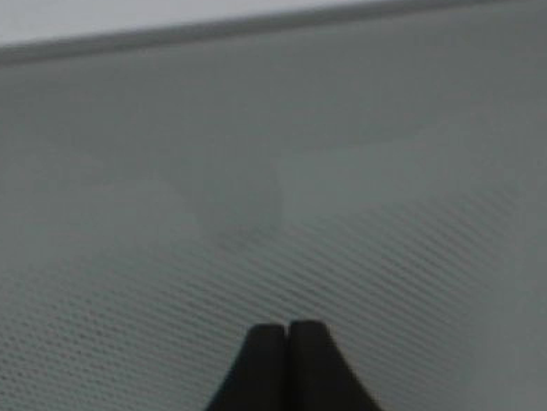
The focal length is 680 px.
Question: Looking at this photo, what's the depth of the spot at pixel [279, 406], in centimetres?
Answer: ~9.3 cm

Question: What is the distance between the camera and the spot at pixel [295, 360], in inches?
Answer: ~4.0 in

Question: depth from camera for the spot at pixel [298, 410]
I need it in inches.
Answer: ~3.7 in

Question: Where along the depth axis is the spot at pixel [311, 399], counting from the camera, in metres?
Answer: ~0.091 m

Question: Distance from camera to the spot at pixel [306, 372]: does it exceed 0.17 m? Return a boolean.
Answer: False

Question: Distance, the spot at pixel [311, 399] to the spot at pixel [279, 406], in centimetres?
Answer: ~0.5 cm

